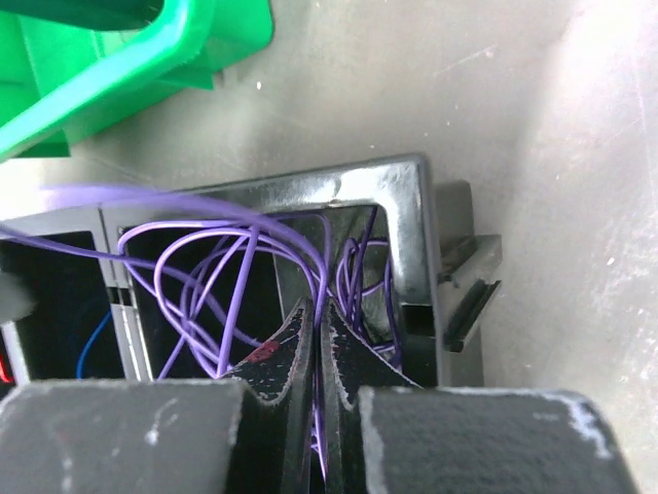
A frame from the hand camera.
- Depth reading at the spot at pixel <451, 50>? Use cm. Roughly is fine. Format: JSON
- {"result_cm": 14}
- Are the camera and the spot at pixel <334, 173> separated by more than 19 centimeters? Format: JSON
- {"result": false}
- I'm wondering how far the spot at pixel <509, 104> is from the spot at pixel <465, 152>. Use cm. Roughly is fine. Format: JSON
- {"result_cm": 2}
